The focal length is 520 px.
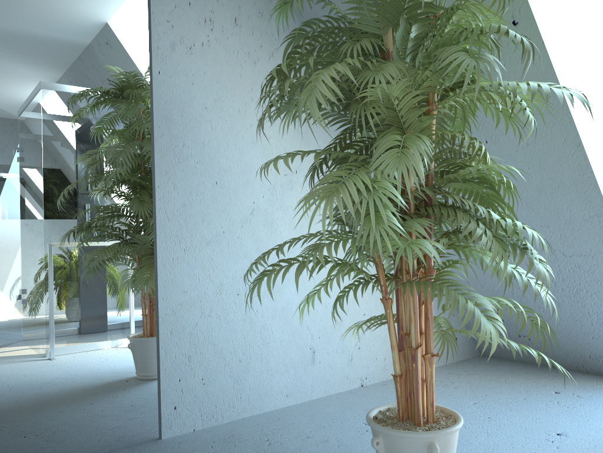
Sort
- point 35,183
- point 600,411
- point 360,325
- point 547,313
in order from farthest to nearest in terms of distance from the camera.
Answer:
point 547,313, point 600,411, point 35,183, point 360,325

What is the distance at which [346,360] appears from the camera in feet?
9.16

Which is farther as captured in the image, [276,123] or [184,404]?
[276,123]

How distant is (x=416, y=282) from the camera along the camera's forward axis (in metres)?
1.43

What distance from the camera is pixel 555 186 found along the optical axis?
2.35m

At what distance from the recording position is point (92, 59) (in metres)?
2.08

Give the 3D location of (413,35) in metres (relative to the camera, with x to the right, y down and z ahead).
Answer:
(0.32, -0.55, 1.52)

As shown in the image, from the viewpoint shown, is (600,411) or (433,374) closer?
(433,374)

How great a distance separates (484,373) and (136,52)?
2.51 m

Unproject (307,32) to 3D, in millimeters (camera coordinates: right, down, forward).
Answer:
(19, -665, 1790)

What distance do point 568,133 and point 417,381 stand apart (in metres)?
1.30

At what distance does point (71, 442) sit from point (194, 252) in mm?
863

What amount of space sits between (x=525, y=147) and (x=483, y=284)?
1.01 m

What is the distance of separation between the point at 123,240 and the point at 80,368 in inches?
20.4

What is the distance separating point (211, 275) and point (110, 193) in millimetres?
558

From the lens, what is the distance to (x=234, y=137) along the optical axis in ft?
8.00

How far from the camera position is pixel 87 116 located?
2.06 metres

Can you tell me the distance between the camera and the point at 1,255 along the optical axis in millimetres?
1859

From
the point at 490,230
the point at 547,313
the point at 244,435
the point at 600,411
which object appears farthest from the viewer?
the point at 547,313

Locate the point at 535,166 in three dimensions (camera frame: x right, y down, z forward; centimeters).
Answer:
(105, -27, 235)

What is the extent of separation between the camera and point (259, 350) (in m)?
2.47

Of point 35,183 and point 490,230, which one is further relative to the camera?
point 35,183

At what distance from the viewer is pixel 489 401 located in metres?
2.51
